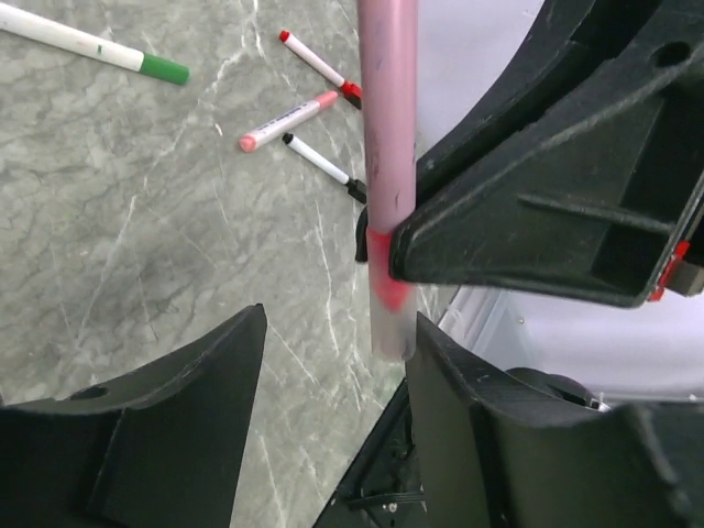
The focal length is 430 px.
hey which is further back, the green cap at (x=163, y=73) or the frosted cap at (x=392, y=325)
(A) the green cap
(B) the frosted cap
(A) the green cap
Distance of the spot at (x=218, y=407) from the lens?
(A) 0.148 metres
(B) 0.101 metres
(B) 0.101 metres
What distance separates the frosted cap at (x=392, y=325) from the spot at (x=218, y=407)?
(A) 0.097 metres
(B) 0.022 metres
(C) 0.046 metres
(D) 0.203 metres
(C) 0.046 metres
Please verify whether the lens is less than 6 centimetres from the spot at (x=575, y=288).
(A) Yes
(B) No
(B) No
